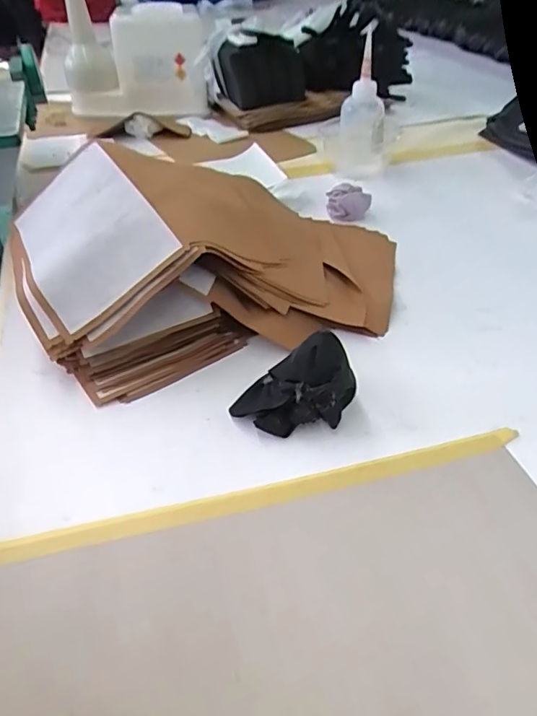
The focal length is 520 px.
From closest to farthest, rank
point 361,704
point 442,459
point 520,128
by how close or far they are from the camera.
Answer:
point 361,704, point 442,459, point 520,128

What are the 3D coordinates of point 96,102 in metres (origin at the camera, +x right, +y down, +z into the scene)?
(-0.303, -0.451, 0.918)

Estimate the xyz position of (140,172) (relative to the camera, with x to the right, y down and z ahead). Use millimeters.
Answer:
(-118, -171, 478)

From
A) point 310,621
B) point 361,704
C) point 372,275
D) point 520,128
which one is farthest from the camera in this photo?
point 520,128

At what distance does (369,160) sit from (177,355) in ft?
1.463

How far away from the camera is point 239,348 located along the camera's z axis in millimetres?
471

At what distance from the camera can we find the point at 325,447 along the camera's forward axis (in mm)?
382

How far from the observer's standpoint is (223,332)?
460 millimetres

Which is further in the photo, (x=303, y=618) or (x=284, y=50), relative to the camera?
(x=284, y=50)

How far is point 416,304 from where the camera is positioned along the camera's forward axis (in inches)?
20.19

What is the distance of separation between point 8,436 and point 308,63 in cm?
84.5

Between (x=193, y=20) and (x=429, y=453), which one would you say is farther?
(x=193, y=20)

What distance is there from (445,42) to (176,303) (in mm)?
1504

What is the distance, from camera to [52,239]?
0.459 meters

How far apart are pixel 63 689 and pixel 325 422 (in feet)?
0.743

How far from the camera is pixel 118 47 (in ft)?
2.846

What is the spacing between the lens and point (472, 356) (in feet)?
1.502

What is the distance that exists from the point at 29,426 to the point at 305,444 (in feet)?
0.688

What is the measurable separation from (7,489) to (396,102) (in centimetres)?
94.4

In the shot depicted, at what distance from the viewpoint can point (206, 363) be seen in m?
0.458

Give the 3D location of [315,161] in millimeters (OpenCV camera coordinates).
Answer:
(71, -300, 793)

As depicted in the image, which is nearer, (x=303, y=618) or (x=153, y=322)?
(x=303, y=618)

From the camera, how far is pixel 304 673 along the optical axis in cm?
26.8
